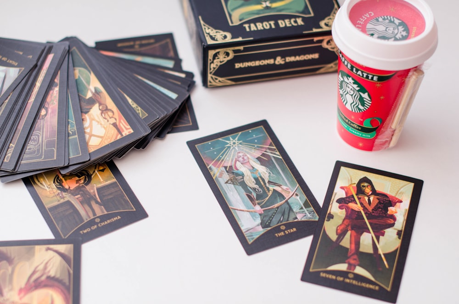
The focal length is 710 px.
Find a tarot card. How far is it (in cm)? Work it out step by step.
Position in the image: (256, 186)
Edge pixels: (217, 133), (296, 239)
Size in pixels = sqrt((296 - 217)^2 + (239 - 133)^2) = 132 px
Physical size: about 11.0 cm
Depth = focal length * physical size / size in pixels = 710 * 11.0 / 132 = 59.2 cm
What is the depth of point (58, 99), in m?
0.615
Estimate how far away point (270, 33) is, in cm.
62.9
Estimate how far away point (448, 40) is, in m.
0.694
